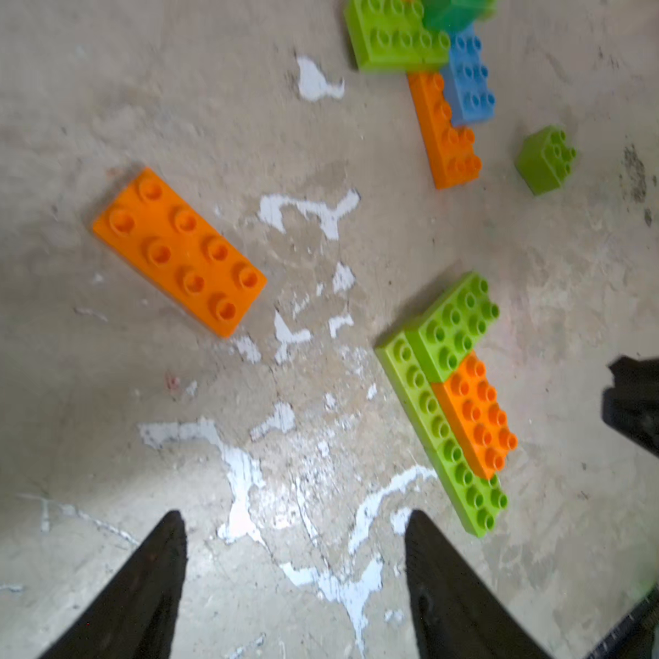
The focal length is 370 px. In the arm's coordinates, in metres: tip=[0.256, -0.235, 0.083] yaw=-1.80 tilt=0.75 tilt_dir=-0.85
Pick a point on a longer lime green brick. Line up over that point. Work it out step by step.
Longer lime green brick: at (477, 497)
Where the gripper would land: (219, 468)
Error right in the picture ~ 0.153 m
Error up in the picture ~ -0.031 m
Picture right, in the arm's axes = (cos(yaw), sin(yaw)) = (cos(-1.80), sin(-1.80)) = (-0.227, -0.974)
Picture up, in the arm's axes = (-sin(yaw), cos(yaw)) = (0.974, -0.227)
Move = error right * picture right + error up * picture up = 0.153 * (-0.227, -0.974) + (-0.031) * (0.974, -0.227) = (-0.065, -0.142) m
New position = tip + move = (0.256, -0.235) + (-0.065, -0.142) = (0.191, -0.377) m
Length of the move = sqrt((-0.065)**2 + (-0.142)**2) = 0.156 m
Already lined up (within 0.02 m)? 0.156 >= 0.02, so no
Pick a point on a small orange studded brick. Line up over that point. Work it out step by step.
Small orange studded brick: at (466, 396)
Where the gripper would land: (219, 468)
Error right in the picture ~ 0.136 m
Error up in the picture ~ 0.026 m
Picture right, in the arm's axes = (cos(yaw), sin(yaw)) = (cos(-1.80), sin(-1.80)) = (-0.227, -0.974)
Picture up, in the arm's axes = (-sin(yaw), cos(yaw)) = (0.974, -0.227)
Move = error right * picture right + error up * picture up = 0.136 * (-0.227, -0.974) + 0.026 * (0.974, -0.227) = (-0.006, -0.138) m
New position = tip + move = (0.256, -0.235) + (-0.006, -0.138) = (0.250, -0.373) m
Length of the move = sqrt((-0.006)**2 + (-0.138)**2) = 0.138 m
Already lined up (within 0.02 m)? 0.138 >= 0.02, so no
